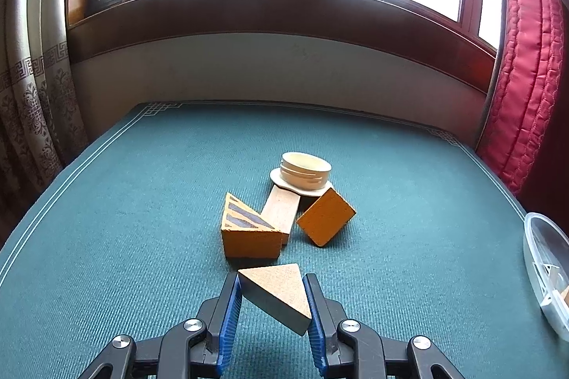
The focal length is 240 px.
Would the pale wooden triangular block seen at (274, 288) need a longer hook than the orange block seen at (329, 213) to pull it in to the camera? no
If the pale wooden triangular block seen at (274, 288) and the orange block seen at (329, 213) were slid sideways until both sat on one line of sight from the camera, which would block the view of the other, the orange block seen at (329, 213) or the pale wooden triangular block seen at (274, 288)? the pale wooden triangular block
